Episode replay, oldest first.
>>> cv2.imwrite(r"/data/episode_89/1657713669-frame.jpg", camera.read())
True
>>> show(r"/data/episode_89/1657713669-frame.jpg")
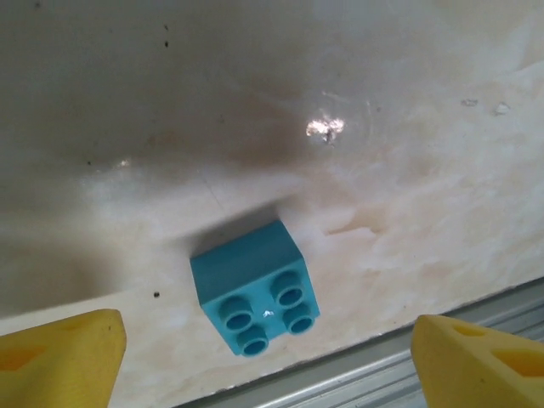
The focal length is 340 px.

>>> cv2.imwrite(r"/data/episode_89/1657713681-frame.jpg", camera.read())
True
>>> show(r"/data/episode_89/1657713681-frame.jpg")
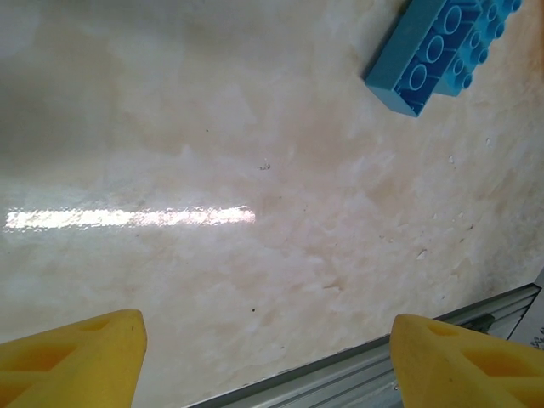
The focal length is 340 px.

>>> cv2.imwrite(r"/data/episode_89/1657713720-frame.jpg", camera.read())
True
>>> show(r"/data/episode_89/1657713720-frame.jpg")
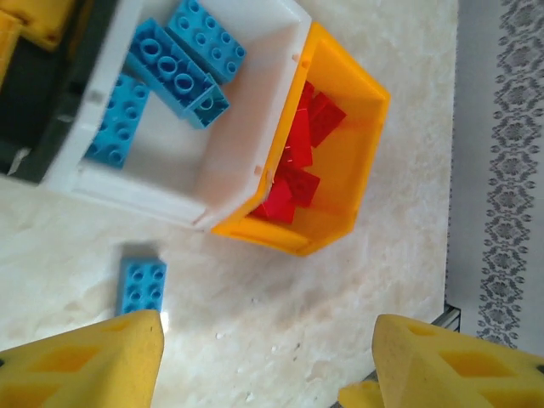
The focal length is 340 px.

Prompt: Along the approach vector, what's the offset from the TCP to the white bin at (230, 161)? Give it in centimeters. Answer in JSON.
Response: {"result_cm": 18.3}

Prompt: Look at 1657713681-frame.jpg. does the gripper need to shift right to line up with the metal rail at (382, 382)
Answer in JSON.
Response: {"result": true}

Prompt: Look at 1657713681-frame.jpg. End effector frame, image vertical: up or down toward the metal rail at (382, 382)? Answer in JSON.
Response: {"result": "down"}

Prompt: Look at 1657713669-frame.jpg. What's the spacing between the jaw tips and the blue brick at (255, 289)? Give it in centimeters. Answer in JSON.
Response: {"result_cm": 1.2}

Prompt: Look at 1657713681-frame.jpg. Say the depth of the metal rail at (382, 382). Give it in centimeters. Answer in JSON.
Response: {"result_cm": 42.4}

